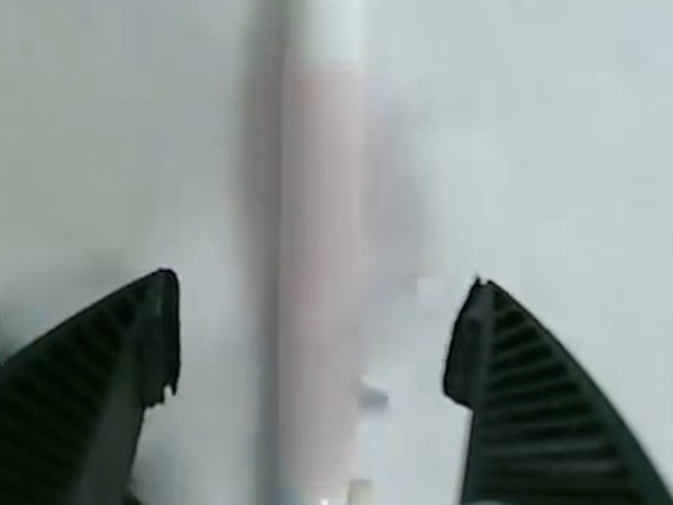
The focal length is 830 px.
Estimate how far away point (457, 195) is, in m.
0.135
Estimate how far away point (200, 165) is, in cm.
13.2
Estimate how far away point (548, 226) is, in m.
0.137
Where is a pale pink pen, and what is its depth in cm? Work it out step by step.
Position in the image: (324, 252)
Edge pixels: (280, 277), (364, 278)
Apparent size = √((364 − 280)² + (278 − 277)²) = 84 px
Real size ≈ 1.4 cm
Depth = focal length × real size / apparent size = 830 × 1.4 / 84 = 13.8 cm
